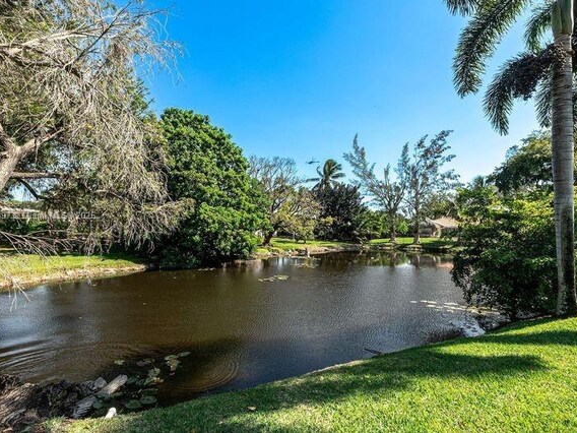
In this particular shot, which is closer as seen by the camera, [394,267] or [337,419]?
[337,419]

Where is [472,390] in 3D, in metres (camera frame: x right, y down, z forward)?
(2.41, 2.27, 4.15)

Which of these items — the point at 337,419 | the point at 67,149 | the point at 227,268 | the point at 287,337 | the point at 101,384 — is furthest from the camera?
the point at 227,268

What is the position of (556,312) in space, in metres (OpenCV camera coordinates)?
(6.25, 2.24, 7.42)

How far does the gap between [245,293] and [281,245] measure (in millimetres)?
20603

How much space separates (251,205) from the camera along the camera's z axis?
24400 millimetres

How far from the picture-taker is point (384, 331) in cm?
933

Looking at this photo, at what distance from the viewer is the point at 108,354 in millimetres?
7755

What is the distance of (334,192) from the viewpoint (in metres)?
44.2

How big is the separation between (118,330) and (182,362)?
321 cm

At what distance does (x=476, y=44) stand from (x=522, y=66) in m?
3.07

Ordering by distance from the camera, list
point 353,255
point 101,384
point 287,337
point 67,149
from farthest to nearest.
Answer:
point 353,255
point 287,337
point 101,384
point 67,149

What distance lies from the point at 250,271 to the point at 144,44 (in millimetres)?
17399

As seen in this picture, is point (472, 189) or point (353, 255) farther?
point (353, 255)

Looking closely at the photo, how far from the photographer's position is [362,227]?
145 feet

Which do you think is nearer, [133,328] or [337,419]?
[337,419]

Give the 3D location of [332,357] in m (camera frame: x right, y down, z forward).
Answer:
(1.05, 3.35, 7.57)

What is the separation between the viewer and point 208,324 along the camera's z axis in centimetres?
998

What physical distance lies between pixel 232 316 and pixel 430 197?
116ft

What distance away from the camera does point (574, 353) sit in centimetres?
513

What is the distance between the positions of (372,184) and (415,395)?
40.5m

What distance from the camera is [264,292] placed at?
47.3ft

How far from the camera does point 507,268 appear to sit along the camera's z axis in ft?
27.7
